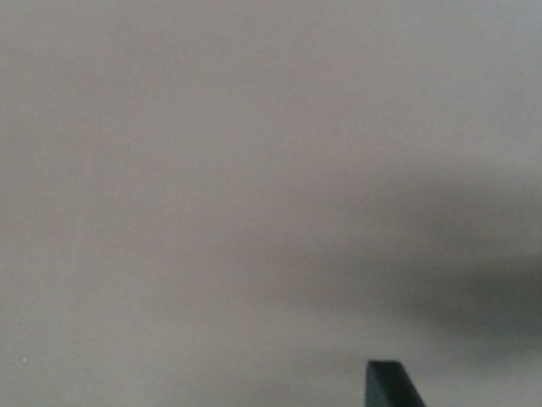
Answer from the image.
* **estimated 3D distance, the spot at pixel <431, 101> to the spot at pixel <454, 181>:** 76 millimeters
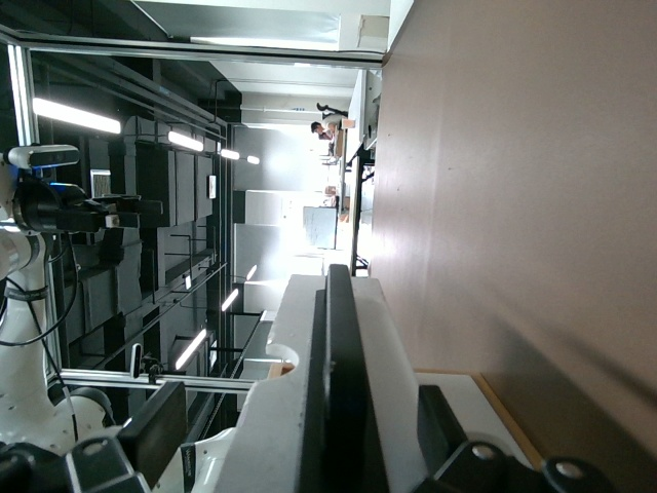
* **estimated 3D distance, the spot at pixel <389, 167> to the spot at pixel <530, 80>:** 755 millimeters
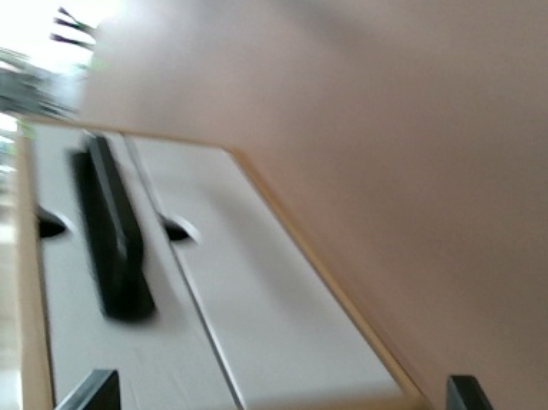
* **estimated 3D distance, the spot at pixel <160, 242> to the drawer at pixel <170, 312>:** 73 millimeters
